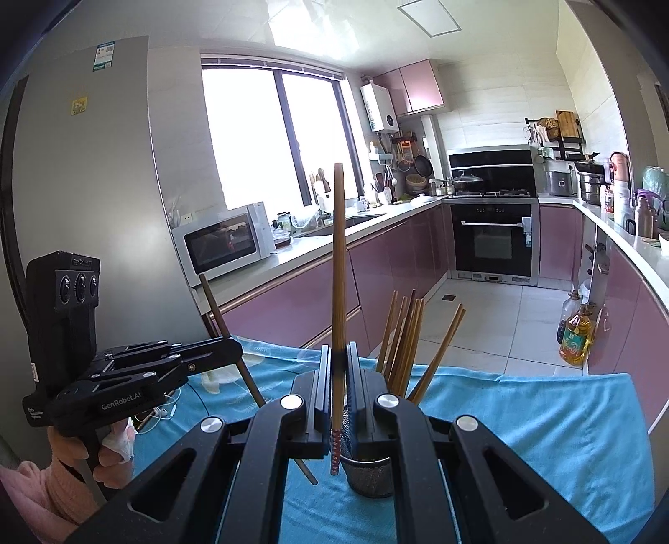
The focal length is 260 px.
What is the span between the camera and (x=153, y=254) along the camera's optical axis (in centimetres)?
54.2

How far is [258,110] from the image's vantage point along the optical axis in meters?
1.49

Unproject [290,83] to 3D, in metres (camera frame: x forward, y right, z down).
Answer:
(1.642, -0.385, -1.748)

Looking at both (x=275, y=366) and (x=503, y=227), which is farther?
(x=503, y=227)

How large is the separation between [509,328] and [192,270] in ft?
6.21

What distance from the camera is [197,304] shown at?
2.417 feet

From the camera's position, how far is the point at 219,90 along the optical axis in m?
1.22

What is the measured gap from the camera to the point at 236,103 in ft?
4.40

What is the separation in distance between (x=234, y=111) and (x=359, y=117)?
1.28 metres

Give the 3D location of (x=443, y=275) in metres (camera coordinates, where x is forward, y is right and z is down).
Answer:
(2.353, 1.048, -0.140)

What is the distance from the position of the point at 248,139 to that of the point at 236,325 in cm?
133.9

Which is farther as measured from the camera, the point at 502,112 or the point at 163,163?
the point at 502,112

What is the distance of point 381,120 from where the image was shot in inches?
83.26

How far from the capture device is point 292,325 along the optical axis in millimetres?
1039

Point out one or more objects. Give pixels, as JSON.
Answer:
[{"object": "lighter chopstick", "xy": [338, 260]}, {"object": "oil bottle", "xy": [577, 335]}, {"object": "mesh holder", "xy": [368, 477]}]

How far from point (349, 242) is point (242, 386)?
93.5 cm

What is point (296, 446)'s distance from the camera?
6.7 centimetres

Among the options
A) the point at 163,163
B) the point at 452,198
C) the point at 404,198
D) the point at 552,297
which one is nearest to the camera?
the point at 163,163
